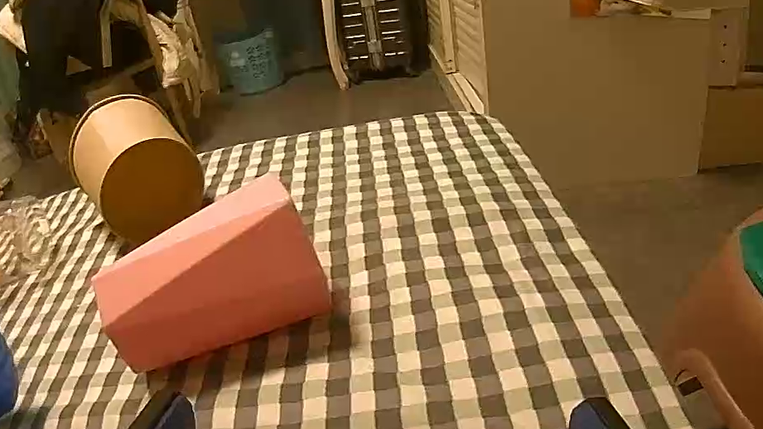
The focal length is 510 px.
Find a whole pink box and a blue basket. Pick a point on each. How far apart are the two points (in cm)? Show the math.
Whole pink box: at (239, 271), depth ≈ 19.9 cm
Blue basket: at (252, 69), depth ≈ 225.3 cm
Difference in the image plane ≈ 106.1 cm
Depth difference = 225.3 - 19.9 = 205.4 cm
Distance = sqrt(difference in the image plane^2 + depth difference^2) = sqrt(106.1^2 + 205.4^2) = 231.2 cm
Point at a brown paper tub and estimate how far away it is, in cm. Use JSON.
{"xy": [132, 162], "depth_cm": 27.8}
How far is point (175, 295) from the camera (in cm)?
19.3
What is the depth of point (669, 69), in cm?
104.3
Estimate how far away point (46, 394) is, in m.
0.211
